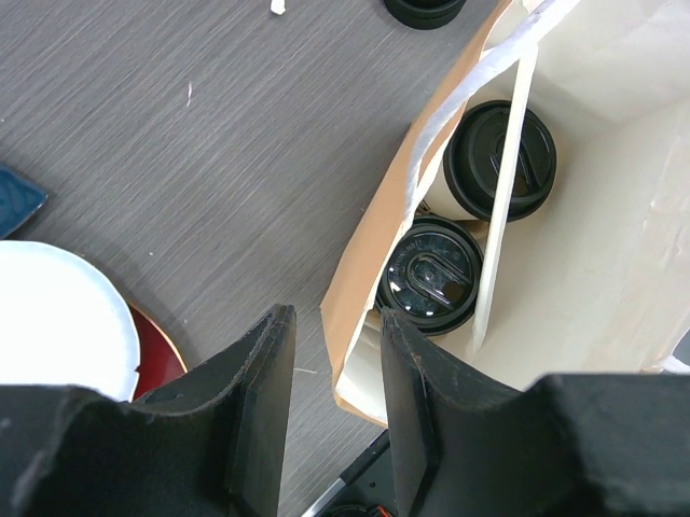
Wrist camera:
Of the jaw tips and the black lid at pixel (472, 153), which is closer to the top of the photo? The black lid at pixel (472, 153).
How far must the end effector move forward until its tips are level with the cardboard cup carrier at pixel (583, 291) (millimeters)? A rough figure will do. 60 mm.
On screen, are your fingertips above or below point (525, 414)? Above.
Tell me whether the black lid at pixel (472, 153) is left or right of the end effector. Right.
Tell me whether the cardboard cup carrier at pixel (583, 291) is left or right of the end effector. Right.
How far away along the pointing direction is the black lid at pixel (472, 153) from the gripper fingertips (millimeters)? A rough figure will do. 161 mm.
